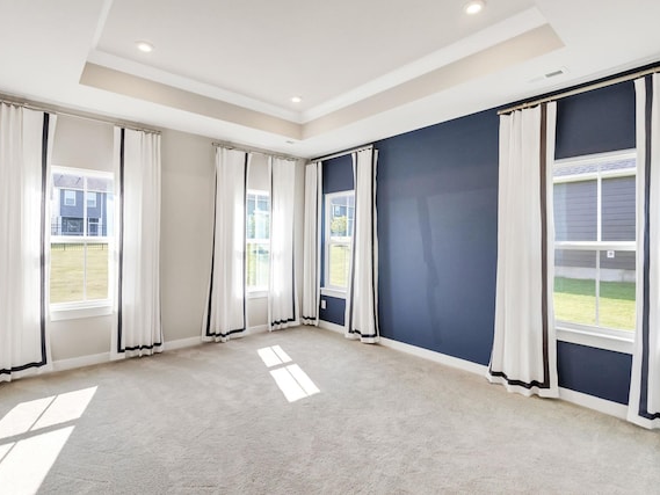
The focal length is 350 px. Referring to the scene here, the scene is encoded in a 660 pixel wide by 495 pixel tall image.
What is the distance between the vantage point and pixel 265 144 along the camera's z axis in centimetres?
476

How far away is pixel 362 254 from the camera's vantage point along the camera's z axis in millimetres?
4608

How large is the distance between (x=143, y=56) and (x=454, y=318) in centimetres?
396

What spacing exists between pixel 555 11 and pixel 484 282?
229cm

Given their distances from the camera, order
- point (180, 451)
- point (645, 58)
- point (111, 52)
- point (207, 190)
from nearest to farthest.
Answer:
point (180, 451) → point (645, 58) → point (111, 52) → point (207, 190)

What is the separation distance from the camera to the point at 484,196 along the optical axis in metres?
3.53

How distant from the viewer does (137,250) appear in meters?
3.78

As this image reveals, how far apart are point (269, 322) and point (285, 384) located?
186 centimetres

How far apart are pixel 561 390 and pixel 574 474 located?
110 centimetres

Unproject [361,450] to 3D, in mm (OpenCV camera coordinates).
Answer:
(197, 1296, 2218)

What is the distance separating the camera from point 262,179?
197 inches

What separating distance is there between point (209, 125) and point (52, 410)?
3104 millimetres

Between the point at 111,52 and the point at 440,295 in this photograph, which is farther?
the point at 440,295

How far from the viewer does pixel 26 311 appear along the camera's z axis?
3.16 meters

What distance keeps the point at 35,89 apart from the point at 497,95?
413 centimetres

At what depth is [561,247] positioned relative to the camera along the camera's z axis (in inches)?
121

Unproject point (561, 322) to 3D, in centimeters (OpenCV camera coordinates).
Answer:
(200, 65, 306)

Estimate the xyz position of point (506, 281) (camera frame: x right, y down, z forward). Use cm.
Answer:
(162, 31, 323)

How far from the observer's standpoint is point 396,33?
2737 millimetres

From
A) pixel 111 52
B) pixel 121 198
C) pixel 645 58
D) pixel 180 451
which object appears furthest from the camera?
pixel 121 198

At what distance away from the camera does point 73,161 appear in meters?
3.46

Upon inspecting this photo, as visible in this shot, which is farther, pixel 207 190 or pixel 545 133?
pixel 207 190

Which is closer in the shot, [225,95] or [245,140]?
[225,95]
